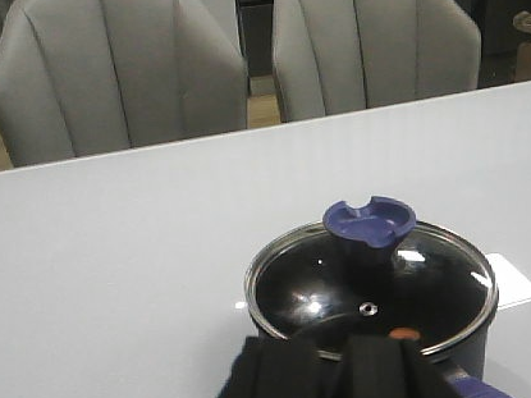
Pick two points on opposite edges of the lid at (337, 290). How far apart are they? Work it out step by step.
Real size ≈ 16.8 cm
Endpoints: (246, 292), (497, 289)
Size in pixels = √((497 - 246)² + (292 - 289)²) = 251 px
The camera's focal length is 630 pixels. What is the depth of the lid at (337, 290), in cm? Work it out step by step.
Distance from the camera = focal length × real size / size in pixels = 630 × 16.8 / 251 = 42.2 cm
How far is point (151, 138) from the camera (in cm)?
133.8
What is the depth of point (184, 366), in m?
0.49
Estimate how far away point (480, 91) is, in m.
1.05
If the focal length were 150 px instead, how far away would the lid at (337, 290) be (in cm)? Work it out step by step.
Distance from the camera = focal length × real size / size in pixels = 150 × 16.8 / 251 = 10.0 cm
